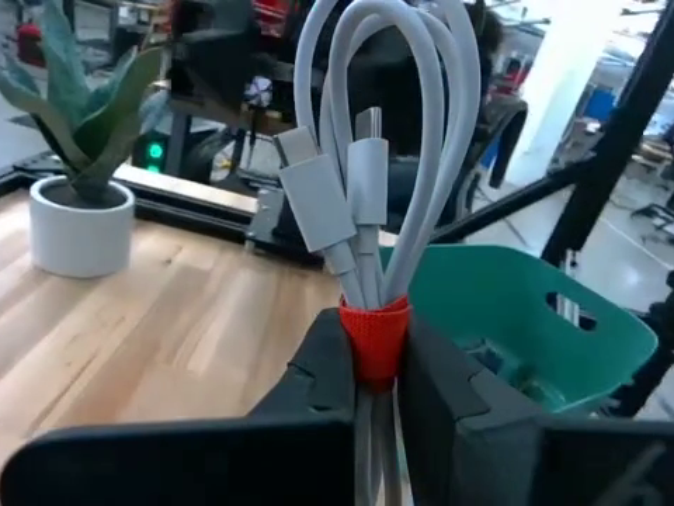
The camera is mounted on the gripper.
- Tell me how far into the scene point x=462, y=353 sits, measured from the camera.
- 8.0 cm
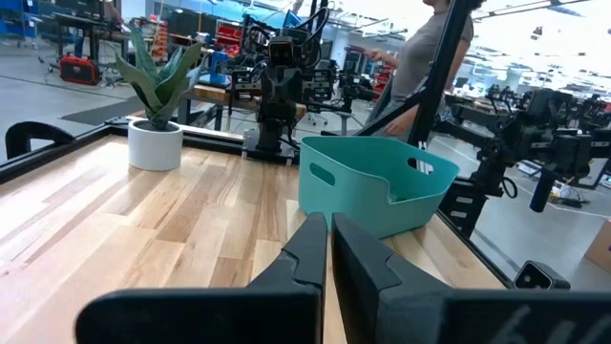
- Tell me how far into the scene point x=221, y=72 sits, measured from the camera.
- 202.0 cm
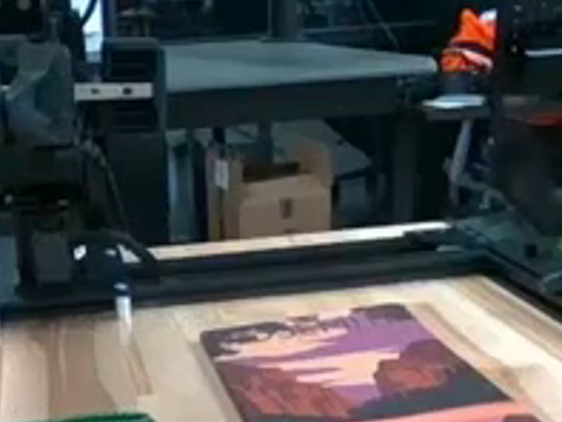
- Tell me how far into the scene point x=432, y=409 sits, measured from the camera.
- 54.6 cm
